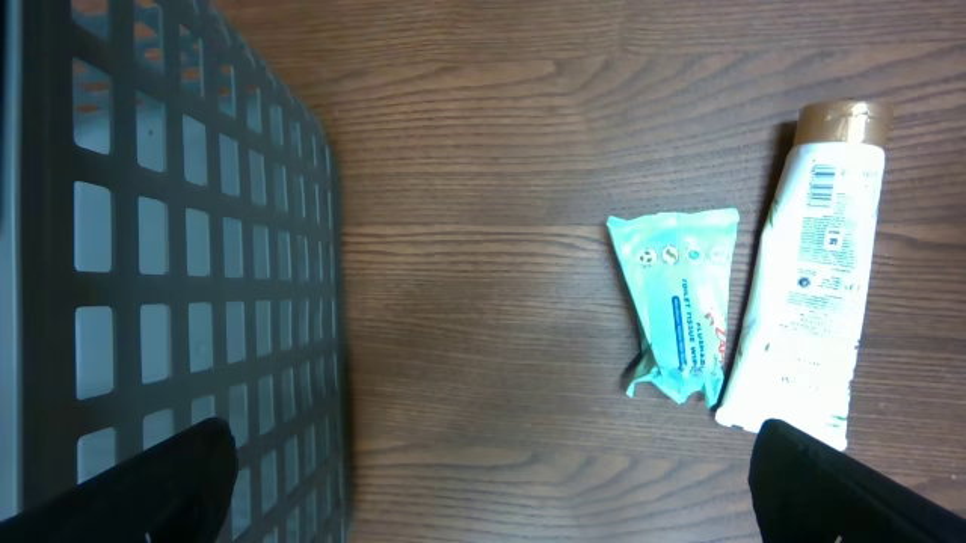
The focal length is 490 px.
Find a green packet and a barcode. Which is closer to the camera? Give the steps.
Green packet: at (672, 246), depth ~ 32.4 cm
Barcode: at (823, 172), depth ~ 29.2 cm
Compare the depths: 29.2 < 32.4
Closer to the camera: barcode
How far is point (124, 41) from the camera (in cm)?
15.8
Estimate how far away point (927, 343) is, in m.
0.317
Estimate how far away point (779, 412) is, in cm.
31.0
